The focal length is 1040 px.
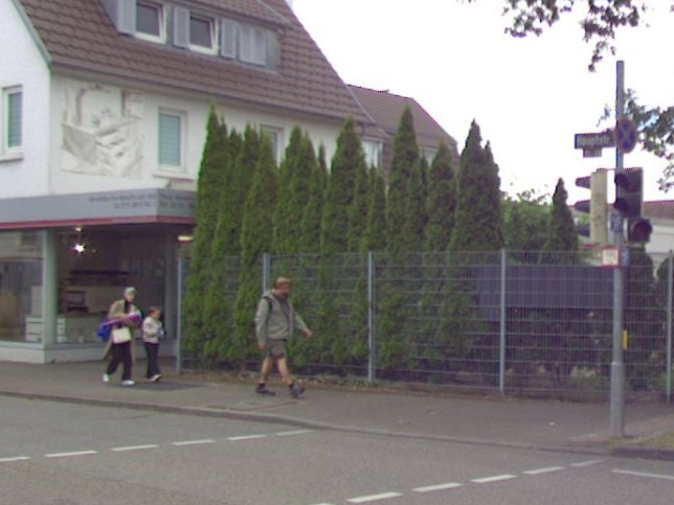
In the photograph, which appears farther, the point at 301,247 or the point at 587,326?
the point at 301,247

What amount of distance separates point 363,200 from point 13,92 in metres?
10.9

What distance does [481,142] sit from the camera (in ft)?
53.0

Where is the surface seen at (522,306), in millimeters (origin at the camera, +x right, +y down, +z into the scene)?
(2731, 779, 15203)

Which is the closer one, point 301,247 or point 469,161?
point 469,161

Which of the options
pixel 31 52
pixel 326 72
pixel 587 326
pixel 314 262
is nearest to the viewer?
pixel 587 326

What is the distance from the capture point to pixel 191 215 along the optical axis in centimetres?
2056

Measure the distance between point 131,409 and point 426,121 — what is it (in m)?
40.6

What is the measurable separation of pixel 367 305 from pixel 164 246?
532 inches

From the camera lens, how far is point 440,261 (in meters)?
16.3

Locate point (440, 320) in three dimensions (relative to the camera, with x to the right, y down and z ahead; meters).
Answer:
(1.61, 1.03, 16.19)

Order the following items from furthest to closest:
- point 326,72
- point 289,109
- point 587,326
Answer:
point 326,72
point 289,109
point 587,326

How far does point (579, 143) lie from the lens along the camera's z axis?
11798 millimetres

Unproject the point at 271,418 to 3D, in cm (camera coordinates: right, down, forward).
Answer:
(-80, 211, 1396)

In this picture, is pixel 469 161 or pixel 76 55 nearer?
pixel 469 161

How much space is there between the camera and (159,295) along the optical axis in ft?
85.8

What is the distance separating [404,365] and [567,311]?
2771 millimetres

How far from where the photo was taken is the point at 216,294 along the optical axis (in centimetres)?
1960

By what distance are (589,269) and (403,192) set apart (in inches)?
135

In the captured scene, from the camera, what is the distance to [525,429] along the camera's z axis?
41.1 feet

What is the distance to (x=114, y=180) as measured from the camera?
2499cm

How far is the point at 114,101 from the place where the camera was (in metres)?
25.0

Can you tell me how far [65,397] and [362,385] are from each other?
470cm
